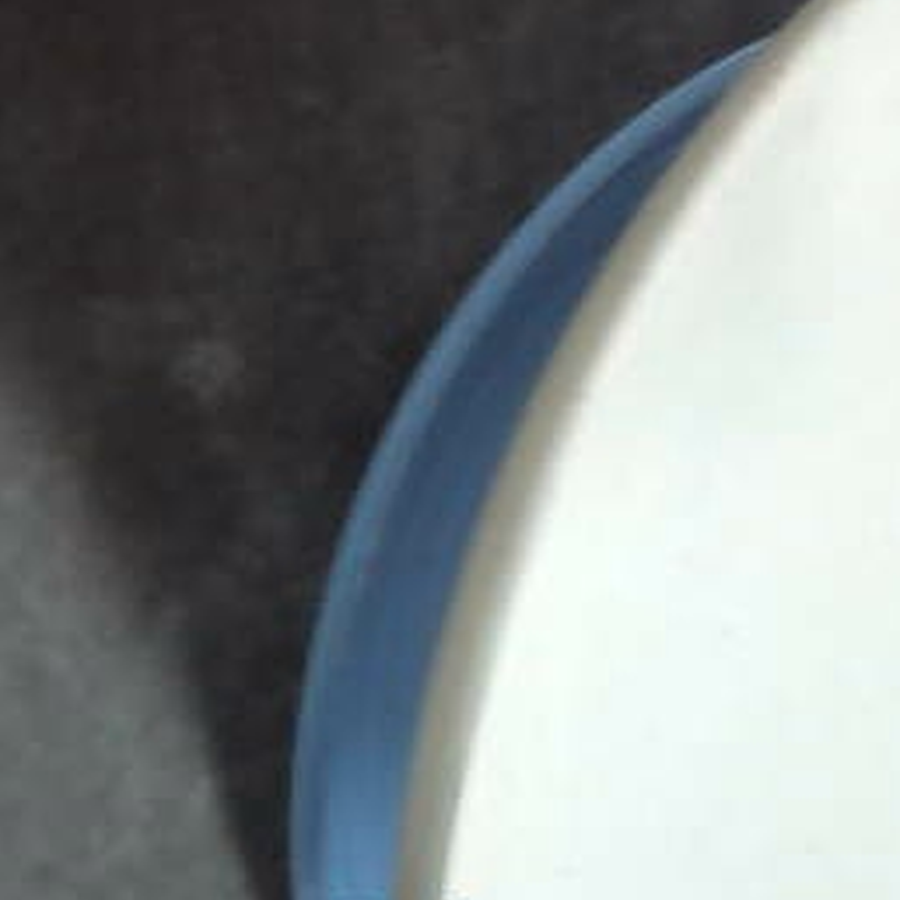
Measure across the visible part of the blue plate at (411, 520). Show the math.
Actual size ≈ 11.0 cm
Edge pixels: (292, 889), (613, 135)
Size in pixels = √((613 - 292)² + (889 - 135)²) = 819 px
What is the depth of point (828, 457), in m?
0.154
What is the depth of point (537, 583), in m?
0.136
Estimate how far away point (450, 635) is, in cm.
10.8
